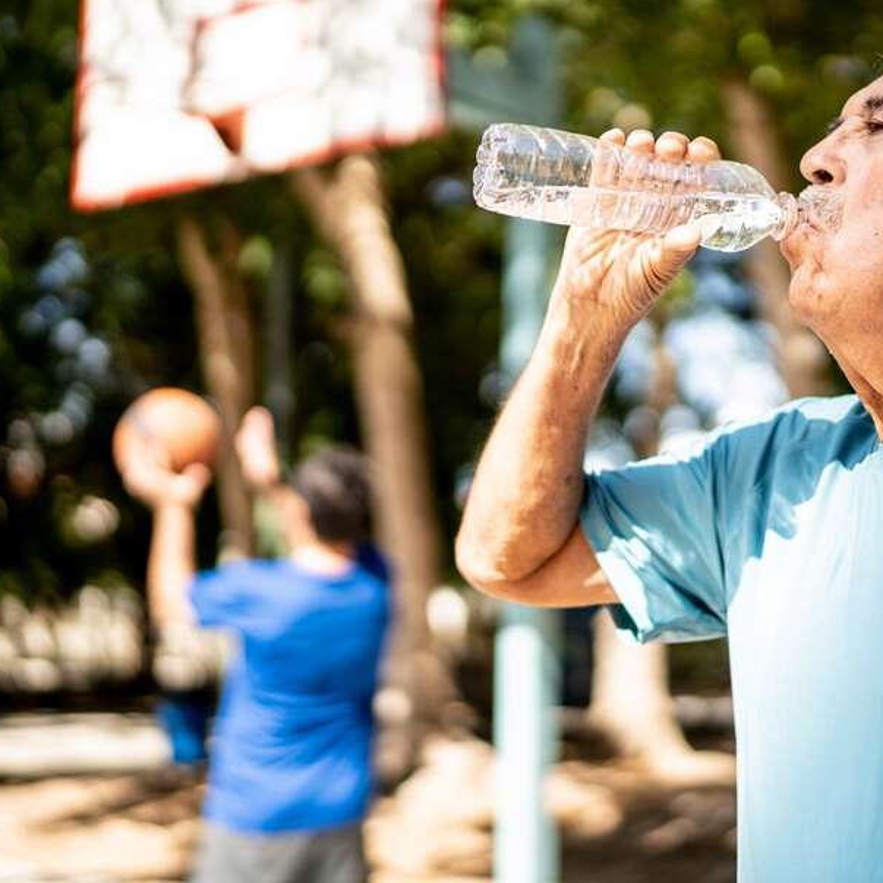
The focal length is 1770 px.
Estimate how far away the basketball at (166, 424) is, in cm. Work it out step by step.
Endpoints: (113, 434), (220, 434)
True span ≈ 28.0 cm
Span in pixels = 220 - 113 = 107 px
Depth = focal length * true span / span in pixels = 1770 * 28.0 / 107 = 463.2 cm
